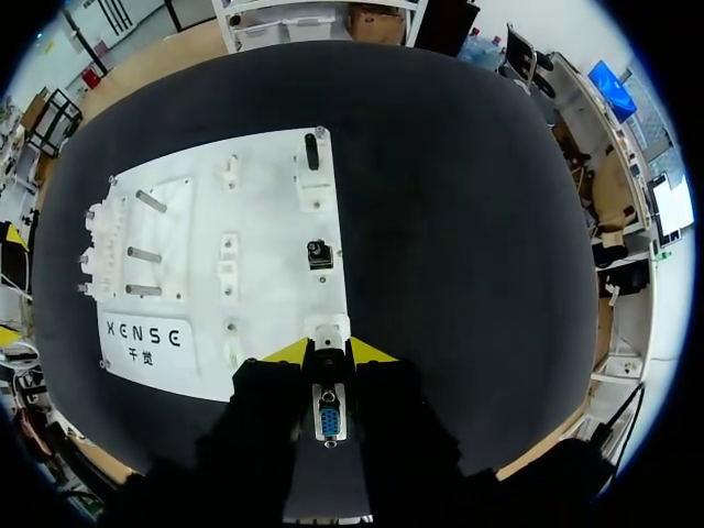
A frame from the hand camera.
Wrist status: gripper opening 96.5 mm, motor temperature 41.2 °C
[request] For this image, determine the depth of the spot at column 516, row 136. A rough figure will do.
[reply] About 24 centimeters.
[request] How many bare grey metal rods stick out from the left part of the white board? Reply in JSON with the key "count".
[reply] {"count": 3}
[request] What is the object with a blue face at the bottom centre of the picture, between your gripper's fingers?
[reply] It is a connector with a blue face full of small holes, like a VGA connector.
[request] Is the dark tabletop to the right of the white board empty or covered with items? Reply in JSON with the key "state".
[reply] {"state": "empty"}
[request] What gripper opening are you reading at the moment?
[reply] My gripper opening reads 96.5 mm.
